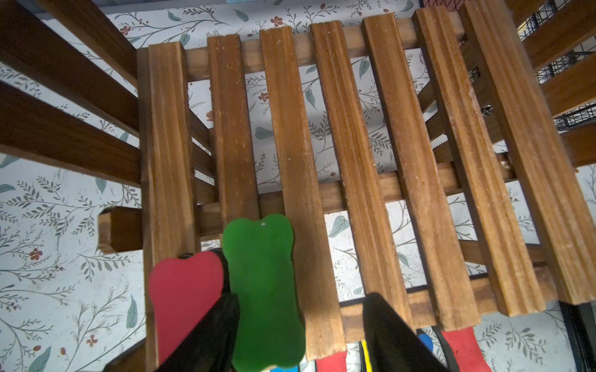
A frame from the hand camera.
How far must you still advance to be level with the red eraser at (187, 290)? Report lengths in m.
0.008 m
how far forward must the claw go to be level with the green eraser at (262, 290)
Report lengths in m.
0.008 m
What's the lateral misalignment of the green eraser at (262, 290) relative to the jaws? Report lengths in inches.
left: 0.7 in
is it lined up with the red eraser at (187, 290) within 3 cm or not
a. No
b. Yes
a. No
